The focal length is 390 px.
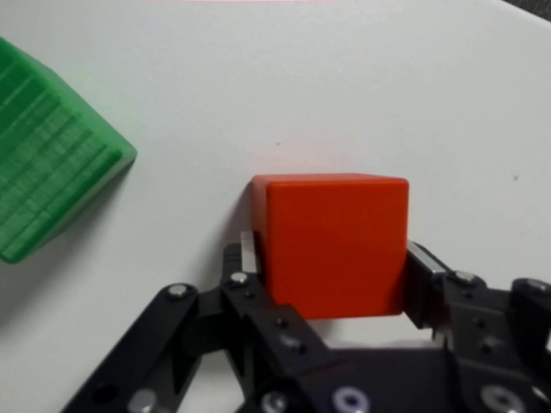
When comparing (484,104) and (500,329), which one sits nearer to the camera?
(500,329)

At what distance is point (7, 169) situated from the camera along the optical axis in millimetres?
109

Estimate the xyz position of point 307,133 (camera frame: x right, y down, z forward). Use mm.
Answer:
(14, -33, 181)

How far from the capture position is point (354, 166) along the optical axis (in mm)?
189

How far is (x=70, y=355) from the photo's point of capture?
0.551 feet

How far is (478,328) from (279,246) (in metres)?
0.065

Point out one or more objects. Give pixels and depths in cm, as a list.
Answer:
- green cube (7, 148): 10.8 cm
- orange cube (338, 246): 14.3 cm

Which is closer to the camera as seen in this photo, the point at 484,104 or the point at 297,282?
the point at 297,282

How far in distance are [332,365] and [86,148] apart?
0.090 m

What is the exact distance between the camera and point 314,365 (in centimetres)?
8.1

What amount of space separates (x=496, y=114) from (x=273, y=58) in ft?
0.375

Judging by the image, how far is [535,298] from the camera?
0.390 ft

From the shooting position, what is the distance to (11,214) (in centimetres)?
11.0

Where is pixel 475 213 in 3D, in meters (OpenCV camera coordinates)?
(0.100, 0.003, 0.207)

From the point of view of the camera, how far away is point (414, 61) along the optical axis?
189 millimetres

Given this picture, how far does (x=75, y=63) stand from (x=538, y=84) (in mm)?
217

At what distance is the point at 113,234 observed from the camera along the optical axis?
16.6cm

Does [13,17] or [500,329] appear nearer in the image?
[500,329]
